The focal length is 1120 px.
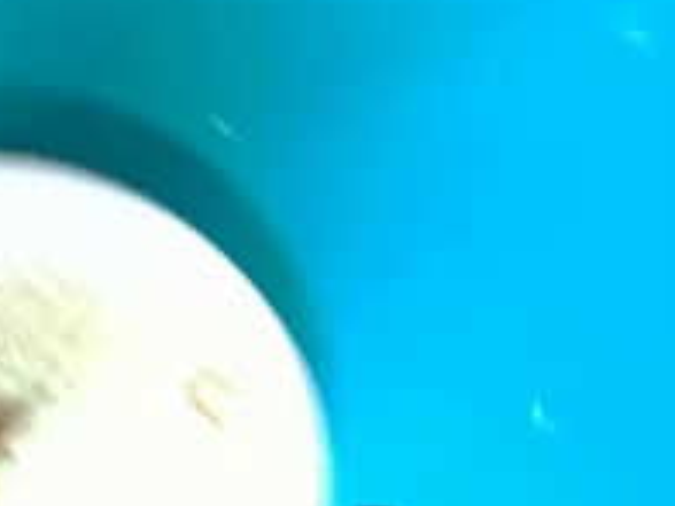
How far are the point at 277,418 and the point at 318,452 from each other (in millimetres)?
18

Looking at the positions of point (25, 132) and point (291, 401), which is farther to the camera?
point (291, 401)

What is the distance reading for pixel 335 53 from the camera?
1.028 ft

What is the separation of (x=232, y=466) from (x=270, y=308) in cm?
4.8

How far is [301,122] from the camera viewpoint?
1.042ft

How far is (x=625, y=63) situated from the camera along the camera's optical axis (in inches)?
12.78

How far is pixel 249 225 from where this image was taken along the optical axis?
325 millimetres

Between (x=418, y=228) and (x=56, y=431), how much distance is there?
4.69 inches

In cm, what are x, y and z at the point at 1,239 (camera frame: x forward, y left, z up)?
(31.0, 9.5, 0.3)

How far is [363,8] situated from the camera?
0.311m

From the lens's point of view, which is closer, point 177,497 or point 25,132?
point 25,132

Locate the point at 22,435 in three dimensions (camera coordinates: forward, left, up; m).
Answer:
(0.323, 0.092, -0.055)

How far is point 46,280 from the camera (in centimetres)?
31.5

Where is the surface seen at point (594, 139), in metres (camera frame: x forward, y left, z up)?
(0.330, -0.067, 0.032)

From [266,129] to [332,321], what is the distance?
60 mm

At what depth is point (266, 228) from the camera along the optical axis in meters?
0.326

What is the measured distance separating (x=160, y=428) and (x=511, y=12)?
151mm

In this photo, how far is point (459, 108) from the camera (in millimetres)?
323

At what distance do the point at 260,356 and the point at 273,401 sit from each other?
15 mm

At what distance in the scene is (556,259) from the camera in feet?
1.113
